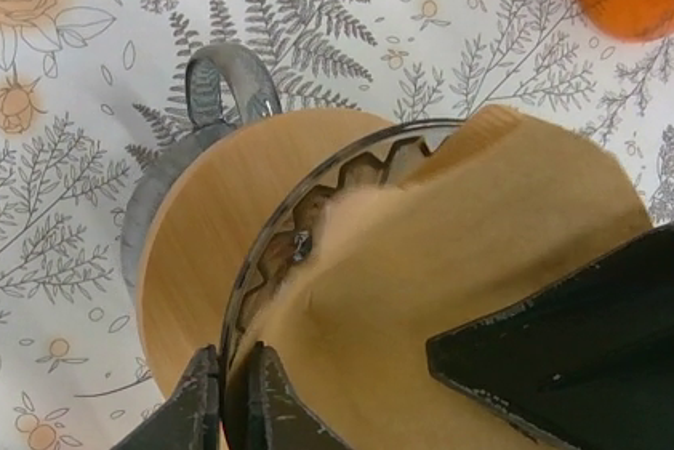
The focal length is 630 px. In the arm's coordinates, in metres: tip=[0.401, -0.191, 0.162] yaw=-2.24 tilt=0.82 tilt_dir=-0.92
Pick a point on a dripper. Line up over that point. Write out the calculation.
Dripper: at (196, 241)
Spot straight below the gripper: (205, 340)
Error right in the image ≈ -0.003 m
Error up in the image ≈ 0.030 m
Image right, in the arm's axes = (cos(yaw), sin(yaw)) = (cos(-2.24), sin(-2.24)) = (-0.620, -0.784)
Image up, in the arm's axes = (-sin(yaw), cos(yaw)) = (0.784, -0.620)
Move = error right × image right + error up × image up = -0.003 × (-0.620, -0.784) + 0.030 × (0.784, -0.620) = (0.025, -0.016) m
Target = tip + move = (0.401, -0.191) + (0.025, -0.016) = (0.426, -0.207) m
Distance to move = √(0.025² + (-0.016)²) = 0.030 m
Lined up before moving (within 0.02 m)? 0.030 ≥ 0.02, so no
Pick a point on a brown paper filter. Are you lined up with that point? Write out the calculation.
Brown paper filter: at (476, 281)
Spot straight below the gripper: (205, 340)
Error right in the image ≈ 0.067 m
Error up in the image ≈ 0.019 m
Image right, in the arm's axes = (cos(yaw), sin(yaw)) = (cos(-2.24), sin(-2.24)) = (-0.620, -0.784)
Image up, in the arm's axes = (-sin(yaw), cos(yaw)) = (0.784, -0.620)
Move = error right × image right + error up × image up = 0.067 × (-0.620, -0.784) + 0.019 × (0.784, -0.620) = (-0.027, -0.064) m
Target = tip + move = (0.401, -0.191) + (-0.027, -0.064) = (0.374, -0.255) m
Distance to move = √((-0.027)² + (-0.064)²) = 0.069 m
Lined up (within 0.02 m)? 0.069 ≥ 0.02, so no
